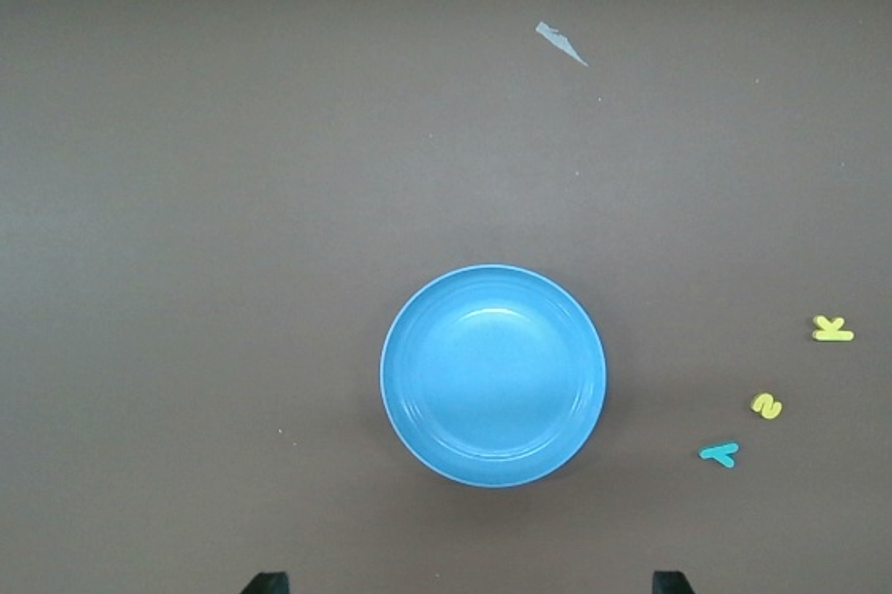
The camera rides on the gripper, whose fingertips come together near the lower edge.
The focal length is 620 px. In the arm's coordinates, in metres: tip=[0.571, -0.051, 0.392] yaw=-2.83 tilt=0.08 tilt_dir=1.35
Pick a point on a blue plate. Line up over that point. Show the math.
Blue plate: at (491, 361)
Spot straight below the gripper: (517, 356)
Gap right in the image ≈ -0.024 m
Gap up in the image ≈ -0.005 m
Image right, in the arm's axes = (cos(yaw), sin(yaw)) = (cos(-2.83), sin(-2.83)) = (-0.952, -0.307)
Image up, in the arm's axes = (-sin(yaw), cos(yaw)) = (0.307, -0.952)
Move = gap right × image right + gap up × image up = -0.024 × (-0.952, -0.307) + (-0.005) × (0.307, -0.952) = (0.021, 0.012) m
New position = tip + move = (0.571, -0.051) + (0.021, 0.012) = (0.592, -0.039) m
Length of the move = √(0.021² + 0.012²) = 0.024 m
Lined up already (within 0.02 m)? 0.024 ≥ 0.02, so no
